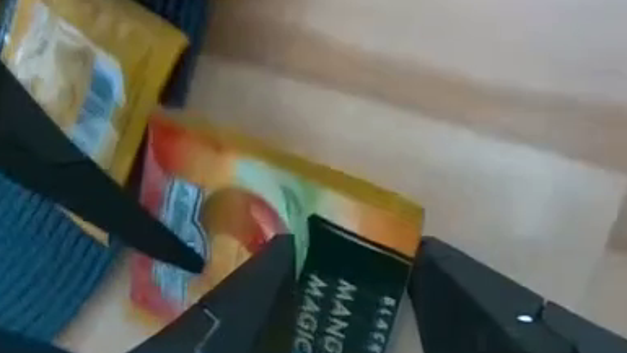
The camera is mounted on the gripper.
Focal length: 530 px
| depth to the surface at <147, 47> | 0.13 meters |
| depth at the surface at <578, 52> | 0.09 meters |
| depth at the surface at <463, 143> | 0.10 meters |
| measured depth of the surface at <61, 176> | 0.11 meters |
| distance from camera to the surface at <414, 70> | 0.11 meters |
